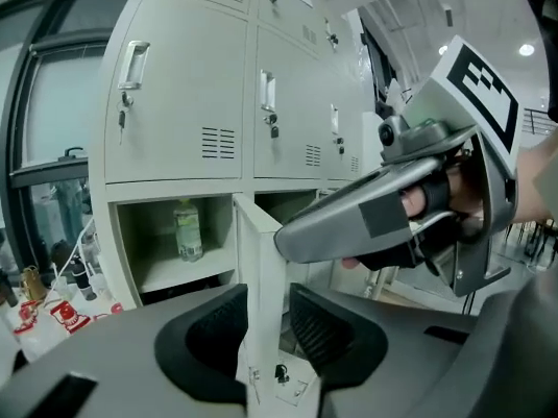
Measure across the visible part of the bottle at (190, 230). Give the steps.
Actual size ≈ 7.1 cm
Edges: (176, 232), (201, 229)
Size in the image = √((201 − 176)² + (232 − 229)²) = 25 px
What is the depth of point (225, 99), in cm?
28.9
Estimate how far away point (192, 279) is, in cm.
37.3
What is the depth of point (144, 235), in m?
0.55
